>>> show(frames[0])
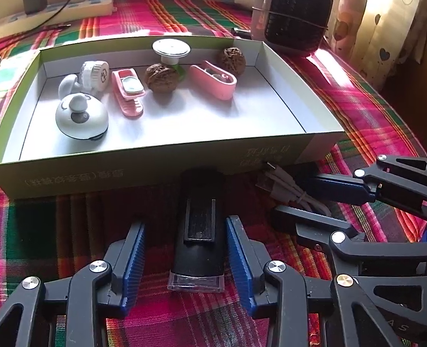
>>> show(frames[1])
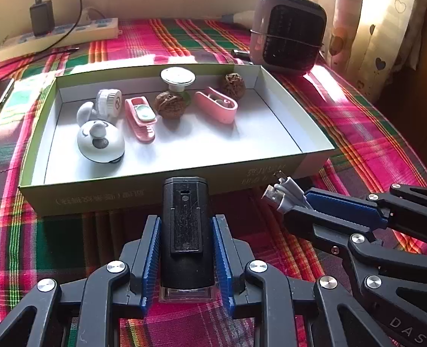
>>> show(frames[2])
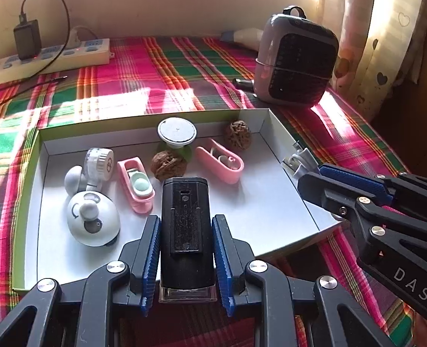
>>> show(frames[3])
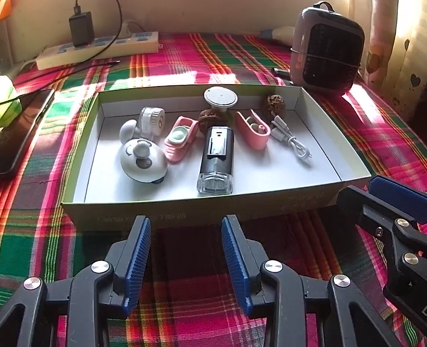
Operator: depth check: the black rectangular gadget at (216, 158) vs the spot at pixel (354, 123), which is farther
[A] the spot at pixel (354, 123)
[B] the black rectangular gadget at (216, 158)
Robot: [A]
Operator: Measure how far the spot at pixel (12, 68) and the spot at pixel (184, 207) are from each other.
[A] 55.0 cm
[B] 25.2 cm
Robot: [A]
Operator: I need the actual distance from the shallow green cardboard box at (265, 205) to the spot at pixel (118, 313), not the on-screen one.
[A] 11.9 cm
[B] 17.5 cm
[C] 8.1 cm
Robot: [A]
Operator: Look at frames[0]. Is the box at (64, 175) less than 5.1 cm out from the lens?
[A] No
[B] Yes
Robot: [A]
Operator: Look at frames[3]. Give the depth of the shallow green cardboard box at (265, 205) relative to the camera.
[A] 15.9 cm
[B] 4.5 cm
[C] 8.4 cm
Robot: [A]
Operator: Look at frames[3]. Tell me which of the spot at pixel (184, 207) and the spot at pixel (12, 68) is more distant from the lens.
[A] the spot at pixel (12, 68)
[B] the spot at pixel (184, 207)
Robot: [A]
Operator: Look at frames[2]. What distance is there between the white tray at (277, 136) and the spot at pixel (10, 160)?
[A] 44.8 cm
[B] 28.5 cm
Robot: [B]
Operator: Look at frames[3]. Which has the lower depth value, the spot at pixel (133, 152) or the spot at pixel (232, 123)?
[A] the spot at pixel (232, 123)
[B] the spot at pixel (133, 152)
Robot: [B]
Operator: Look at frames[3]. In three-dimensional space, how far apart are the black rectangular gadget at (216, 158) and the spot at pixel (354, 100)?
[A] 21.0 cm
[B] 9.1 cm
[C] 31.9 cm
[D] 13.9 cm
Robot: [C]
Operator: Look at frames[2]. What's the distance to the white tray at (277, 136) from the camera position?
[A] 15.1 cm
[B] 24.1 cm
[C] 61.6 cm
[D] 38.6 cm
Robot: [B]
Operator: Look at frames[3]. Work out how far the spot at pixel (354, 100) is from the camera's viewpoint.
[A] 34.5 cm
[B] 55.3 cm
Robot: [A]
